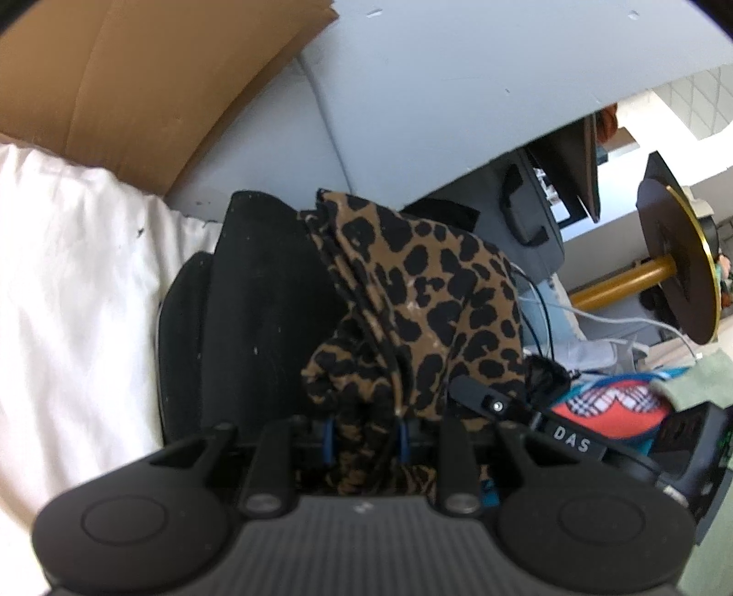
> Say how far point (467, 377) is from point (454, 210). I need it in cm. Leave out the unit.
40.8
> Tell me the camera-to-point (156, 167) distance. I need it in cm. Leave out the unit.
21.4
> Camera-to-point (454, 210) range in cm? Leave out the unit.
54.3
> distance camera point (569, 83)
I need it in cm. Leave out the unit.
20.3
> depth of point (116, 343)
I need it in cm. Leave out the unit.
17.1
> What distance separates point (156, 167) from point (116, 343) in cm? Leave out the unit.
14.3
